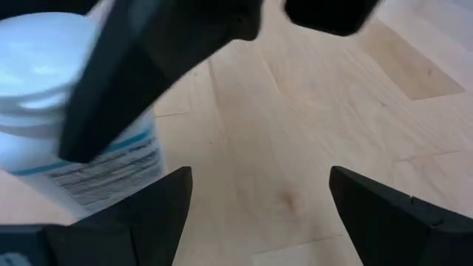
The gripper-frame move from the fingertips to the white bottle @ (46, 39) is 0.08m to the left, 0.06m up and 0.01m back.
